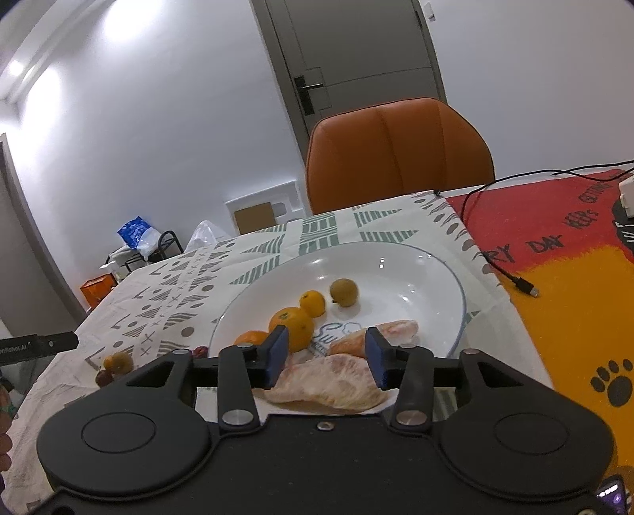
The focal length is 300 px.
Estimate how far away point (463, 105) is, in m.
1.244
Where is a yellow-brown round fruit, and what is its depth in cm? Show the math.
Location: (344, 292)
Opposite edges: (344, 278), (344, 307)
Span in pixels = 307 - 278 = 29 px
Physical span: about 2.6 cm
Depth = focal length * physical span / span in pixels = 300 * 2.6 / 29 = 26.9 cm
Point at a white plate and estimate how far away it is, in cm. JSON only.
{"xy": [401, 281], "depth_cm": 26.6}
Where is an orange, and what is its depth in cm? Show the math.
Location: (296, 319)
Opposite edges: (278, 311), (309, 343)
Span in pixels = sqrt((309 - 278)^2 + (343 - 311)^2) = 45 px
Physical span: about 3.6 cm
Depth = focal length * physical span / span in pixels = 300 * 3.6 / 45 = 24.0 cm
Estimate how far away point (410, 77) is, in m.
1.361
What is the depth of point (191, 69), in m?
1.341
